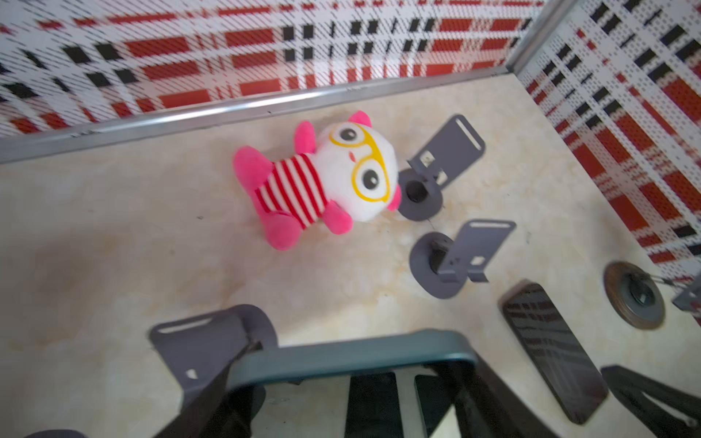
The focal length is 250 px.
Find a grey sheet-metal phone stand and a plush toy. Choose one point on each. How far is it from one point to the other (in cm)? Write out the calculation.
Grey sheet-metal phone stand: pixel (454, 149), depth ≈ 29.4 cm
Plush toy: pixel (334, 184), depth ≈ 28.2 cm
Gap in the image plane ≈ 14.7 cm
Depth gap = 29.4 - 28.2 = 1.2 cm
Straight-line distance = √(gap in the image plane² + depth gap²) = √(14.7² + 1.2²) = 14.7 cm
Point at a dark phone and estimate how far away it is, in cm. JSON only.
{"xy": [568, 370], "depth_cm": 31.6}
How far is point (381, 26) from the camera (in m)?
0.41
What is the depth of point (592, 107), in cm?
47.6
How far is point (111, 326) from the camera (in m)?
0.26
